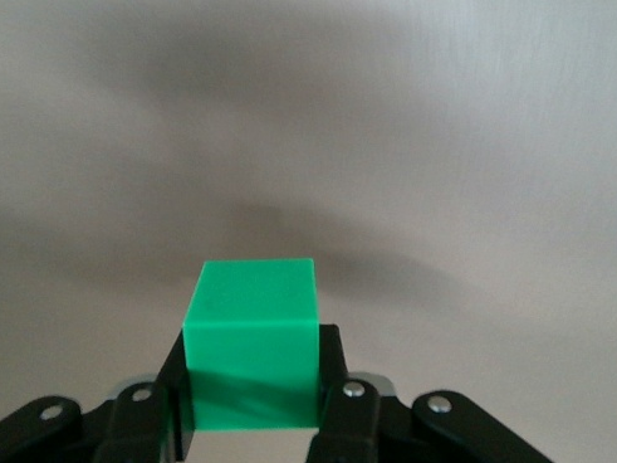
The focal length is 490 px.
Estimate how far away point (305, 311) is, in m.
0.125
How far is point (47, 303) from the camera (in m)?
0.226
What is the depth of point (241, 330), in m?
0.120
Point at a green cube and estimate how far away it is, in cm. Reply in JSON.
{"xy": [253, 341], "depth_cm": 12.1}
